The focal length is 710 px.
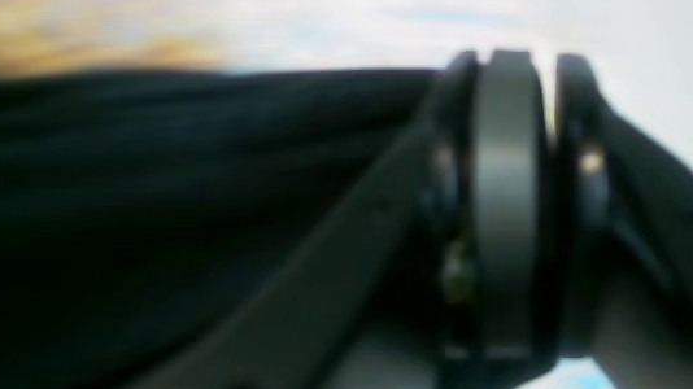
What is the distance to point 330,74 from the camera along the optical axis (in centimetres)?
35.5

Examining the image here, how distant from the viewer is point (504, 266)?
0.097 metres

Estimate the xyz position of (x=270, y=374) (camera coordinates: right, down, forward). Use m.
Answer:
(-0.006, 0.015, 0.064)

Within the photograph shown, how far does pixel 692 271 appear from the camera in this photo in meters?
0.066

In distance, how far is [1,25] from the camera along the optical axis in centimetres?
33.4

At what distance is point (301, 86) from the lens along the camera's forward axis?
1.132ft

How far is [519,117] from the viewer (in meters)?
0.098

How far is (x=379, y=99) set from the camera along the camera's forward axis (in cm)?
34.8

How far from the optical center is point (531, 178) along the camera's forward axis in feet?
0.312

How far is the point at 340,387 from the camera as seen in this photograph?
0.216 ft

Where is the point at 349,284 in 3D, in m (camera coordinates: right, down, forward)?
(0.001, 0.009, 0.075)

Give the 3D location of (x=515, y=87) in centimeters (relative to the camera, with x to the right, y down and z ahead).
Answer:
(2.5, -1.6, 10.2)
